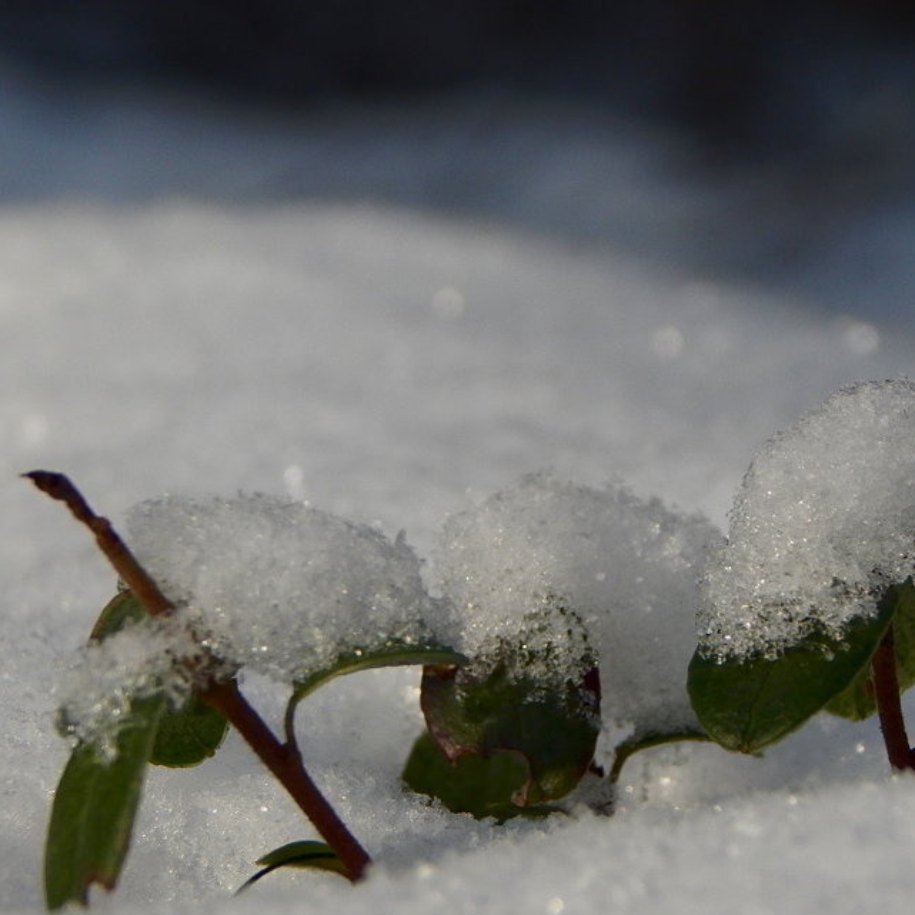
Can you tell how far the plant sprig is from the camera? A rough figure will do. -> approximately 17 cm
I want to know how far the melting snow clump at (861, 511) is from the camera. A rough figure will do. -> approximately 16 cm
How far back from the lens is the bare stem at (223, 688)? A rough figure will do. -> approximately 16 cm
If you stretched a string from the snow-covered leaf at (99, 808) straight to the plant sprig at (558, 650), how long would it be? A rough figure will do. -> approximately 4 cm
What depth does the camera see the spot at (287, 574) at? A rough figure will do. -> approximately 17 cm
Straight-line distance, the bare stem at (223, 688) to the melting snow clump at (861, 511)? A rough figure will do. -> approximately 5 cm
